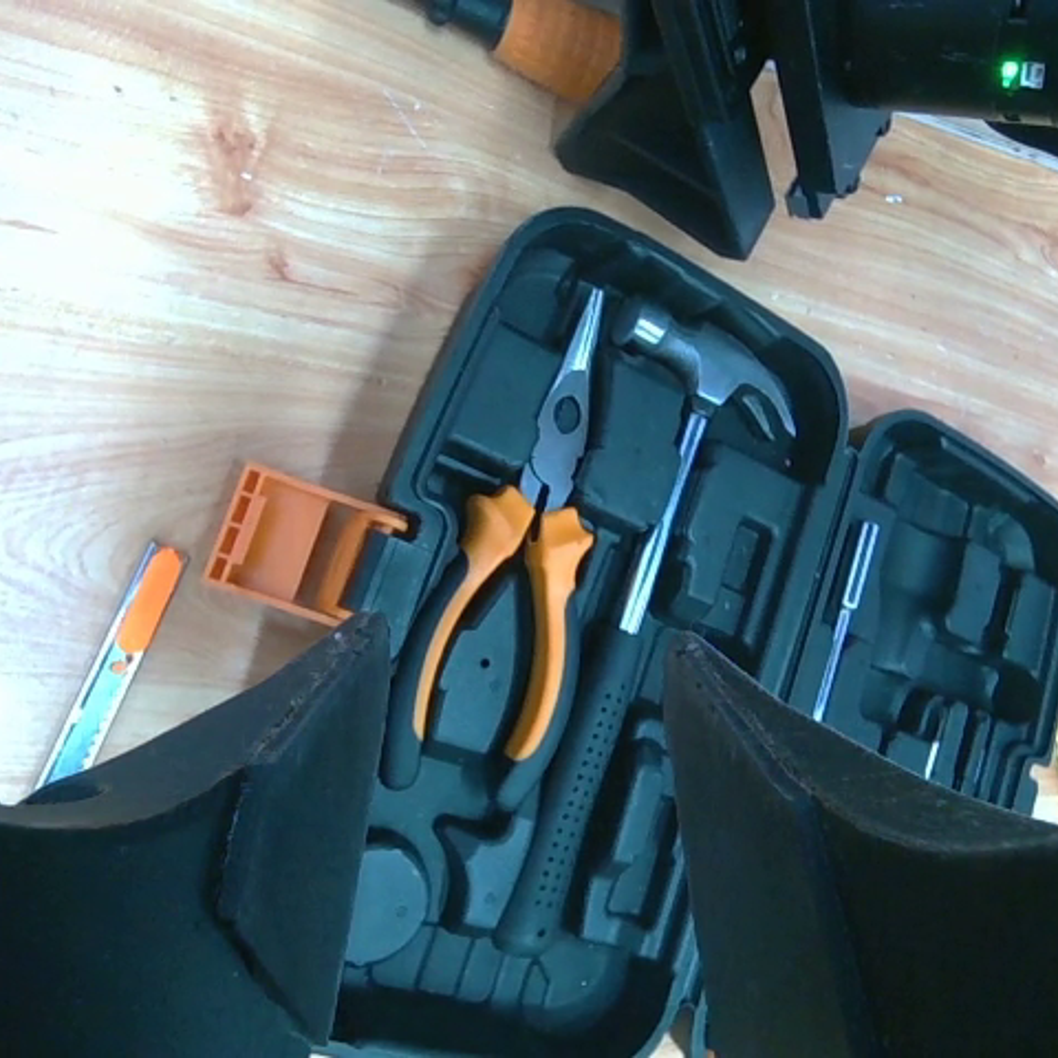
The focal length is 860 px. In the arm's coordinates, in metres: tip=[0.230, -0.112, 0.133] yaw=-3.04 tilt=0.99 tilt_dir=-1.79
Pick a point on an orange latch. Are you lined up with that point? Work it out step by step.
Orange latch: pixel (289, 541)
Going straight down, the gripper lands at: (348, 610)
Error right in the image: about -0.019 m
Error up in the image: about 0.020 m
Image right, in the arm's axes = (cos(yaw), sin(yaw)) = (cos(-3.04), sin(-3.04)) = (-0.995, -0.101)
Image up, in the arm's axes = (-sin(yaw), cos(yaw)) = (0.101, -0.995)
Move = error right * image right + error up * image up = -0.019 * (-0.995, -0.101) + 0.020 * (0.101, -0.995) = (0.021, -0.018) m
Target = tip + move = (0.230, -0.112) + (0.021, -0.018) = (0.251, -0.130) m
Length of the move = sqrt(0.021^2 + (-0.018)^2) = 0.028 m
Lined up (within 0.02 m)? 0.028 >= 0.02, so no
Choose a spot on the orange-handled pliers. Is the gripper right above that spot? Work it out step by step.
Orange-handled pliers: pixel (525, 512)
Going straight down, the gripper lands at: (348, 610)
Error right in the image: about 0.046 m
Error up in the image: about 0.030 m
Image right, in the arm's axes = (cos(yaw), sin(yaw)) = (cos(-3.04), sin(-3.04)) = (-0.995, -0.101)
Image up, in the arm's axes = (-sin(yaw), cos(yaw)) = (0.101, -0.995)
Move = error right * image right + error up * image up = 0.046 * (-0.995, -0.101) + 0.030 * (0.101, -0.995) = (-0.043, -0.034) m
Target = tip + move = (0.230, -0.112) + (-0.043, -0.034) = (0.187, -0.146) m
Length of the move = sqrt((-0.043)^2 + (-0.034)^2) = 0.055 m
Lined up (within 0.02 m)? 0.055 >= 0.02, so no
